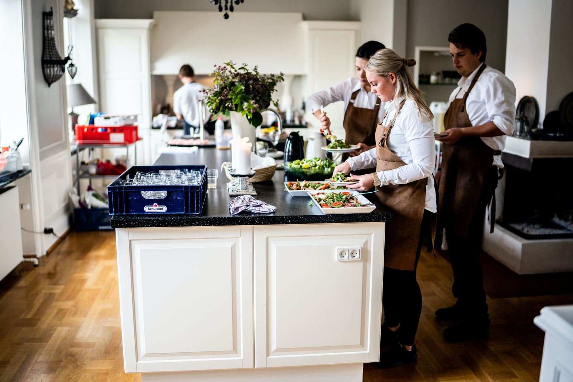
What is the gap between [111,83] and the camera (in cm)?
717

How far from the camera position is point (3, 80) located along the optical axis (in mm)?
4137

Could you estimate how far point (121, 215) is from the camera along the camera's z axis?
2.26m

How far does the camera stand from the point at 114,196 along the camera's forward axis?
2.24 m

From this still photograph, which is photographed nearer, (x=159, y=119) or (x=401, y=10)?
(x=401, y=10)

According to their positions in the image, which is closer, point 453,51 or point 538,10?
point 453,51

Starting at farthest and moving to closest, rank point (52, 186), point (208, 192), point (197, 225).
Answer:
1. point (52, 186)
2. point (208, 192)
3. point (197, 225)

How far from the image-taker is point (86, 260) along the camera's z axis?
14.5ft

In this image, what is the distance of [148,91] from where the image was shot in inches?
285

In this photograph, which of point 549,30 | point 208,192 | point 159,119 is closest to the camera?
point 208,192

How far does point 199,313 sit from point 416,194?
1.16 m

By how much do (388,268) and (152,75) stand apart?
19.2 feet

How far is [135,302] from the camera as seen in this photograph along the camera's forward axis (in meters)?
2.37

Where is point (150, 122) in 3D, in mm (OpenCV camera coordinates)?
(-1894, -951, 7297)

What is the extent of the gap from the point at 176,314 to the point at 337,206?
0.88 m

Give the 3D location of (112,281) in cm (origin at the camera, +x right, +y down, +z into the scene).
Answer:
(-132, 68, 397)

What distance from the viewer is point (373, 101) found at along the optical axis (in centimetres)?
339

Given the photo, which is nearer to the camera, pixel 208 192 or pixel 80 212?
pixel 208 192

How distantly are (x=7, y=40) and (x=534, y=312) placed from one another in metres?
4.34

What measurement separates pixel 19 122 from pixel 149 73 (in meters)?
3.23

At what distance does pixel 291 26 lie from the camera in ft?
24.8

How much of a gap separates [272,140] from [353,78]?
153 centimetres

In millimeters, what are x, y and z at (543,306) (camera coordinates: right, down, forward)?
(1712, 769, 3504)
